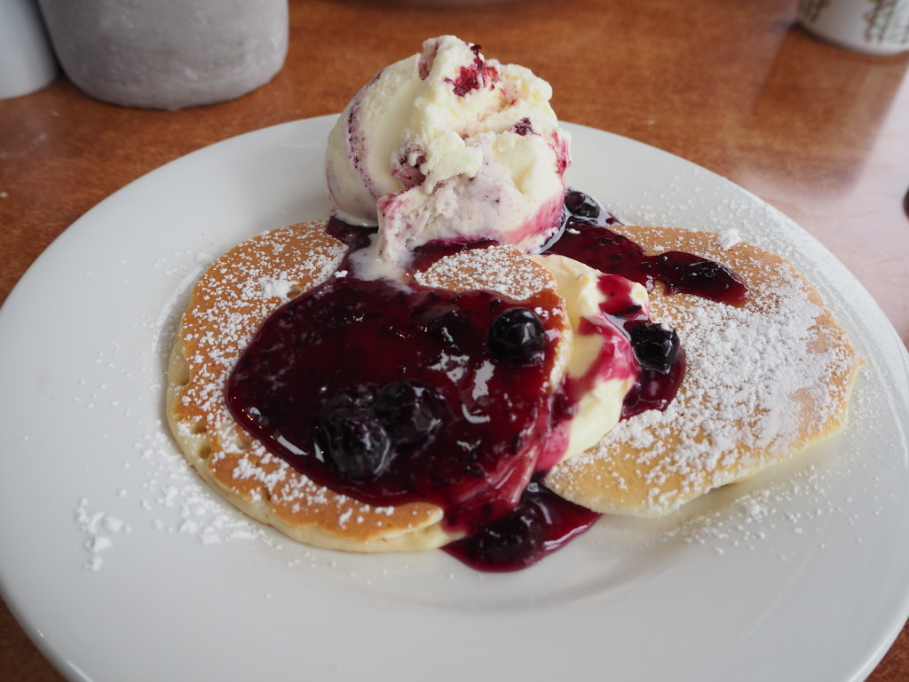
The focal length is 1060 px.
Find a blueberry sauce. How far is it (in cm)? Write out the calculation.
Pixel: (453, 386)
Edge pixels: (249, 430), (744, 299)
Size in pixels = √((744 − 249)² + (430 − 299)²) = 512 px
Physical size ≈ 13.9 cm
Depth = focal length × physical size / size in pixels = 1060 × 13.9 / 512 = 28.8 cm
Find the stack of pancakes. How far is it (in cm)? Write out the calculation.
Pixel: (631, 468)
Edge pixels: (167, 398), (855, 376)
Size in pixels = √((855 − 167)² + (398 − 376)²) = 688 px
Physical size ≈ 19.4 cm
Depth = focal length × physical size / size in pixels = 1060 × 19.4 / 688 = 29.9 cm
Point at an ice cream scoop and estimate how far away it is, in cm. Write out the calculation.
Pixel: (449, 152)
Edge pixels: (326, 155), (567, 152)
Size in pixels = √((567 − 326)² + (155 − 152)²) = 241 px
Physical size ≈ 7.9 cm
Depth = focal length × physical size / size in pixels = 1060 × 7.9 / 241 = 34.7 cm
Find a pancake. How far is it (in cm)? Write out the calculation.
Pixel: (230, 335)
Edge pixels: (214, 487), (489, 248)
Size in pixels = √((489 − 214)² + (487 − 248)²) = 364 px
Physical size ≈ 10.5 cm
Depth = focal length × physical size / size in pixels = 1060 × 10.5 / 364 = 30.6 cm
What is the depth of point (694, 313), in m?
0.32
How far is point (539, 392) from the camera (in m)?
0.28
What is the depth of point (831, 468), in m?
0.29
